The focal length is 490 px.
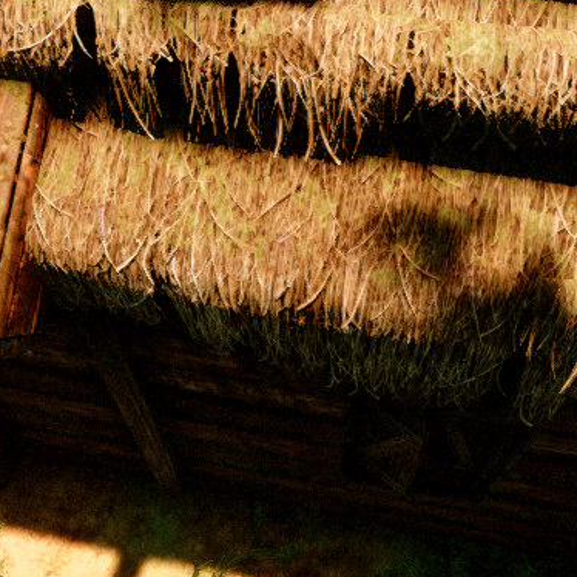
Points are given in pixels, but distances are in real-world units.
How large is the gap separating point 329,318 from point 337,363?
0.30 m

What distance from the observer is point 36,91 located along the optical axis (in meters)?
1.95

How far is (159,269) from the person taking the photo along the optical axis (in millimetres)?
1931

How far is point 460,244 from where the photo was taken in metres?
1.77

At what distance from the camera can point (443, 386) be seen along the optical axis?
2072mm

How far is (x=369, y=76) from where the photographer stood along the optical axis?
1.68 meters

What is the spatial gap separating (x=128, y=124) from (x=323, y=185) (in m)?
0.81

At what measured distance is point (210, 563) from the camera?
171 inches

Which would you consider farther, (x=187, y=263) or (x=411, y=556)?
(x=411, y=556)

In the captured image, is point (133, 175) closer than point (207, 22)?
No

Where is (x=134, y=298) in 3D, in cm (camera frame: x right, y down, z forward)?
(-62, 4, 207)

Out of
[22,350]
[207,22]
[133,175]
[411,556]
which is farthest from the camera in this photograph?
[411,556]

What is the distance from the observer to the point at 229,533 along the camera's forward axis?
15.0ft

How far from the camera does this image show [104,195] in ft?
6.42

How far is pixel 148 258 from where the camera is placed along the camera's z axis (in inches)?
76.0

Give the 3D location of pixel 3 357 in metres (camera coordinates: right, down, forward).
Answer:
(-1.12, 0.27, 2.03)

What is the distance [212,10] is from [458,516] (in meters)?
4.07

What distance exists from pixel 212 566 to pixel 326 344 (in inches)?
131

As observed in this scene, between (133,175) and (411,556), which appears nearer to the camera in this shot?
(133,175)

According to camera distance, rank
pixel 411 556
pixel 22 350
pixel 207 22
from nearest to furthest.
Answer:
pixel 207 22 → pixel 22 350 → pixel 411 556

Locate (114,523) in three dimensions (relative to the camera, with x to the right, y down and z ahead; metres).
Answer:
(-1.57, 2.15, 4.64)

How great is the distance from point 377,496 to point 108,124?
349 centimetres

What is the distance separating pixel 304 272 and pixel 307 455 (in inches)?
92.9
